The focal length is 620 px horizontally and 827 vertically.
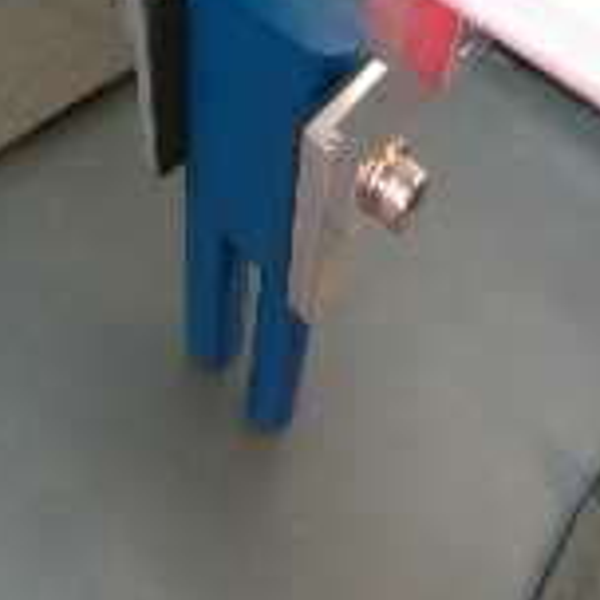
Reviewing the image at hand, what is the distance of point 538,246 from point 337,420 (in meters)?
0.105

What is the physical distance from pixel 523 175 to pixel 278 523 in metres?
0.161

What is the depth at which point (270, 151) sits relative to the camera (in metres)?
0.131

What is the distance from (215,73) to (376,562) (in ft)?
0.351

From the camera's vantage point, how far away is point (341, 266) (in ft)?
0.443

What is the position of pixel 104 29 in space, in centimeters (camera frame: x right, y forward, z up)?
(-8.0, 24.7, 8.4)

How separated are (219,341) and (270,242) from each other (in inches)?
1.89

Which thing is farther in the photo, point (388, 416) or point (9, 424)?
point (388, 416)

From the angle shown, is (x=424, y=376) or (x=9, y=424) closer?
(x=9, y=424)

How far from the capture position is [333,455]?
0.614 ft

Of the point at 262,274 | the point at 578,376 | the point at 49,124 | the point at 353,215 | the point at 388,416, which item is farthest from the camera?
the point at 49,124

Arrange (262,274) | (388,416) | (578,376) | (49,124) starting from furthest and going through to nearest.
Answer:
(49,124) > (578,376) > (388,416) > (262,274)

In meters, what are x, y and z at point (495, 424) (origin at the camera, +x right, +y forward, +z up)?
(0.061, 0.202, -0.030)

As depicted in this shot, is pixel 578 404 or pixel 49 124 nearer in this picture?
pixel 578 404

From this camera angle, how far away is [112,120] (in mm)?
249

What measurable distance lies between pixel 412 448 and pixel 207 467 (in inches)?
2.48

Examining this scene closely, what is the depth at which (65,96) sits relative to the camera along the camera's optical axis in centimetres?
23.6

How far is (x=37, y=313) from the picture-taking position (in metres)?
0.195

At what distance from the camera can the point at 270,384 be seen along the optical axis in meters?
0.173

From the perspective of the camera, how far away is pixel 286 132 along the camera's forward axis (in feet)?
0.409

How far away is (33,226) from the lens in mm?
214

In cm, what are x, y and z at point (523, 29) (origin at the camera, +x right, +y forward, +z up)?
(2.5, 7.4, 2.3)

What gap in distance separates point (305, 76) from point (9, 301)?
0.130 m
